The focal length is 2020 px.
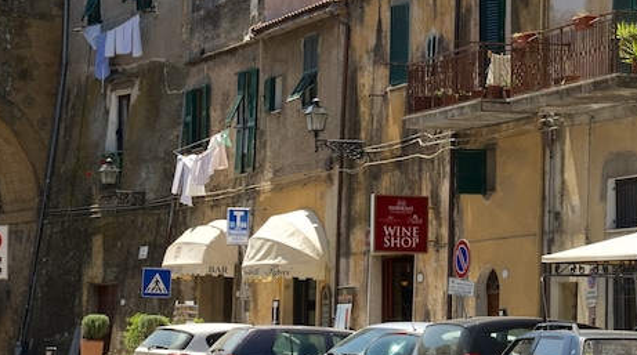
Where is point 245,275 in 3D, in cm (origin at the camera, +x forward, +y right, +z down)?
(3651, -132, 176)

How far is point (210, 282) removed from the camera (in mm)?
42251

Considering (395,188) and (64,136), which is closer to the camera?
(395,188)

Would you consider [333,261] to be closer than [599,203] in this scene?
No

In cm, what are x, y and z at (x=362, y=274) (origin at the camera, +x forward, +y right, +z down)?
(3545, 78, 169)

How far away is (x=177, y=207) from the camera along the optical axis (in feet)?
142

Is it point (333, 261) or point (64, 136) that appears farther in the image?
point (64, 136)

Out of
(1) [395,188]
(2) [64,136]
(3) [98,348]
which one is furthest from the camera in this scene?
(2) [64,136]

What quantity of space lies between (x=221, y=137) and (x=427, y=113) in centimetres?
1108

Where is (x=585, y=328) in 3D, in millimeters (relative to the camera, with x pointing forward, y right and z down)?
(18646, 2463, 1391)

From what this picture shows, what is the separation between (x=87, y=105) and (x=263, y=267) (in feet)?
43.0

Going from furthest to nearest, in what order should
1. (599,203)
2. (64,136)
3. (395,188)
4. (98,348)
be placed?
1. (64,136)
2. (98,348)
3. (395,188)
4. (599,203)

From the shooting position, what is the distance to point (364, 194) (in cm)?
3559

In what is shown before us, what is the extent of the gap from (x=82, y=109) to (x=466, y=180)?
61.1ft

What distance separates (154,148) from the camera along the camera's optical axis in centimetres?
4479

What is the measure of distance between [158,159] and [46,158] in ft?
19.2

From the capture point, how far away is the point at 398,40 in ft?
113

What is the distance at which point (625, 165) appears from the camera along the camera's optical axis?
27.1 meters

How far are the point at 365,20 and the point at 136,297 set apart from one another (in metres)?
11.5

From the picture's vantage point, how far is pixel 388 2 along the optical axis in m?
34.9

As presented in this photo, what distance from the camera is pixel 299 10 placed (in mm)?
38163

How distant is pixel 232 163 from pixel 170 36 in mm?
4188

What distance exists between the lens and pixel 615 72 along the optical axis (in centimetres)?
2596
